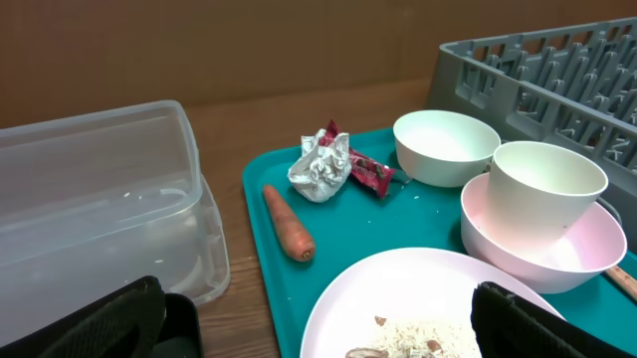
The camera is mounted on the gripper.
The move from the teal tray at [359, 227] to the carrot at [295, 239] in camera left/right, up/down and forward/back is 63 mm left, 5 mm down and 41 mm back.
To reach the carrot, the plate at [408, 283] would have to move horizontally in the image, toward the left.
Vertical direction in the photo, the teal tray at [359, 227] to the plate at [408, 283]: down.
